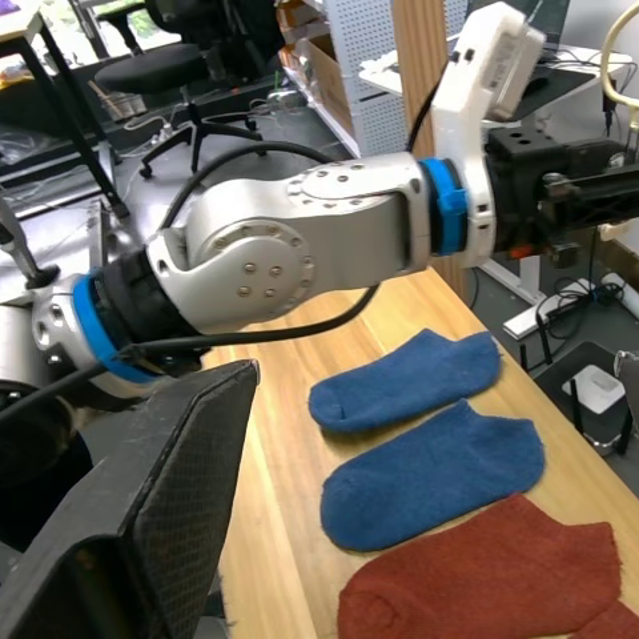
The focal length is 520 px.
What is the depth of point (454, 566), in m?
0.343
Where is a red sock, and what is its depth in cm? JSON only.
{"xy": [514, 573], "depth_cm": 33.6}
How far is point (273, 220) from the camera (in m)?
0.227
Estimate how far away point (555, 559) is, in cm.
33.7
